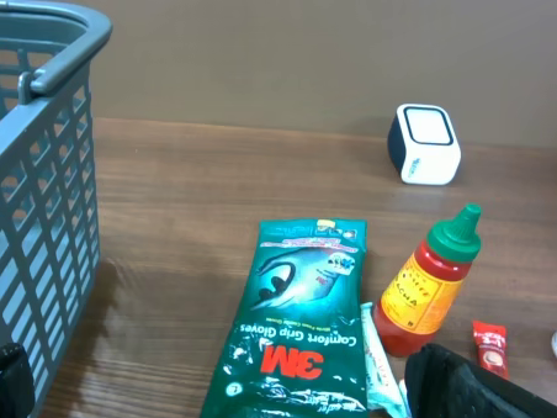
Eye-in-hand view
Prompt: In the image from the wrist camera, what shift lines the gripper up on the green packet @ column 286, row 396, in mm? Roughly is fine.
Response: right 53 / down 219

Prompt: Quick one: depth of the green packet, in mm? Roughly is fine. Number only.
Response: 350

